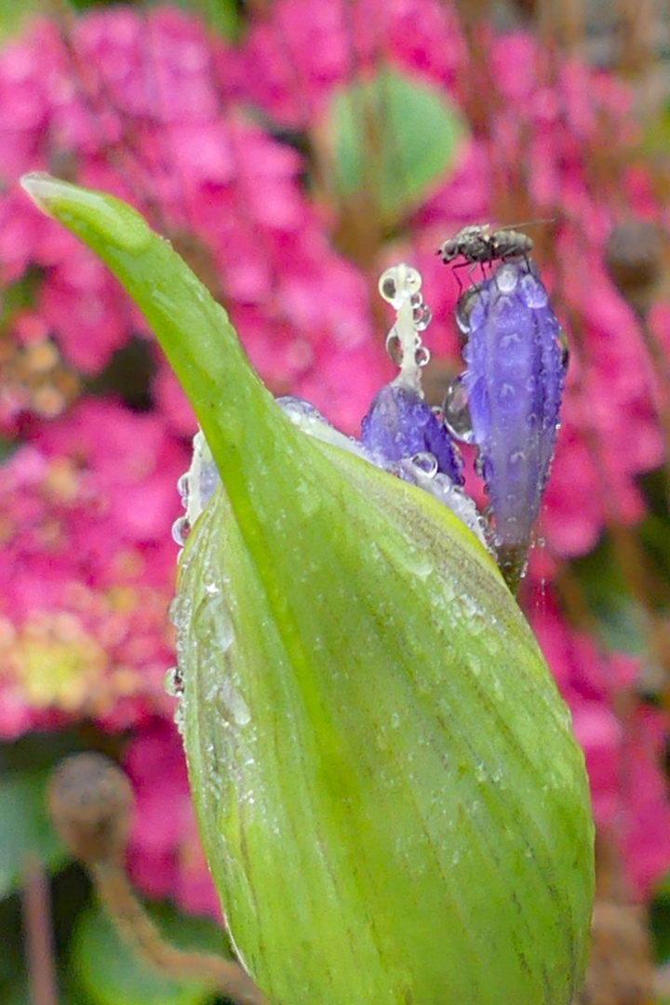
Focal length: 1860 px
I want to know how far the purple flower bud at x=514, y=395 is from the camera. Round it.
13 cm.
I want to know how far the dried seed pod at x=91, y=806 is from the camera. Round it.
16 cm.
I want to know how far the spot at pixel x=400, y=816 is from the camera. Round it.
11 cm.
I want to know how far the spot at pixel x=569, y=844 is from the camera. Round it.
12 cm.
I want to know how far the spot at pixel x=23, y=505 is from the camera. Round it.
23 cm.
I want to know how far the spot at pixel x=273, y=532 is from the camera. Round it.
11 cm.
